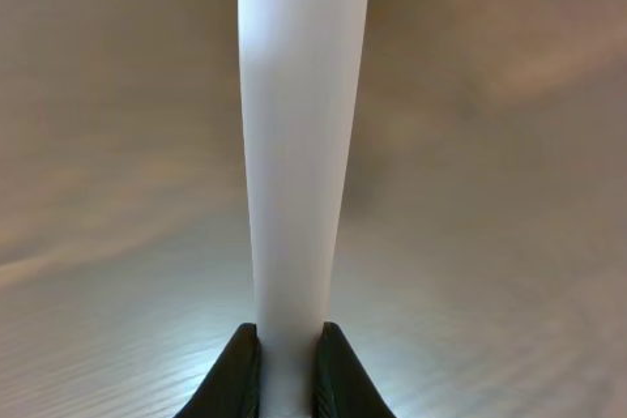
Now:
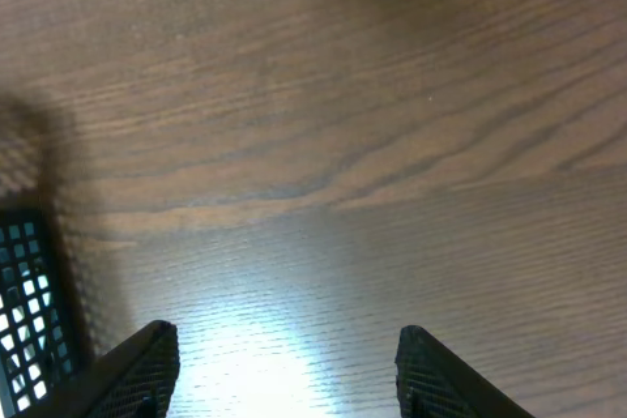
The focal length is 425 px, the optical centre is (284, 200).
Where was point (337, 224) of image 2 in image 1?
[103, 273]
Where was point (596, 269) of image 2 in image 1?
[407, 273]
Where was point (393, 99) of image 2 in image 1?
[135, 116]
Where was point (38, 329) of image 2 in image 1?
out of view
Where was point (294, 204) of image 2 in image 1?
[49, 259]
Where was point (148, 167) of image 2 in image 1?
out of view
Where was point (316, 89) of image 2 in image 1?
[46, 119]
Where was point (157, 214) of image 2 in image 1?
out of view
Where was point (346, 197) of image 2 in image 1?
[107, 241]
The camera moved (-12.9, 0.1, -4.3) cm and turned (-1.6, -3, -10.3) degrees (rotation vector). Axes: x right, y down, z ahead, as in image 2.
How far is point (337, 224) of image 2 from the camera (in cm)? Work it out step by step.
In image 1: (103, 273)
Lens distortion: small
Without the rotation = (103, 273) rotated by (1.6, 3, 10.3) degrees = (120, 229)
Shift in x = 120 - 337 = -217 px
Pixels from centre = 120 - 284 = -164 px
Depth = (focal length * move right - pixels from centre * move ahead) / shift = (425 * (-12.9) - (-164) * (-4.3)) / (-217) = (-5482.5 - 705.2) / (-217) = -6187.7 / (-217) = 28.5 cm
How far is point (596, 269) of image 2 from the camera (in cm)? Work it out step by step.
In image 1: (407, 273)
Lens distortion: small
Without the rotation = (407, 273) rotated by (1.6, 3, 10.3) degrees = (416, 285)
Shift in x = 416 - 596 = -180 px
Pixels from centre = 416 - 284 = 132 px
Depth = (focal length * move right - pixels from centre * move ahead) / shift = (425 * (-12.9) - 132 * (-4.3)) / (-180) = (-5482.5 - (-567.6)) / (-180) = -4914.9 / (-180) = 27.3 cm
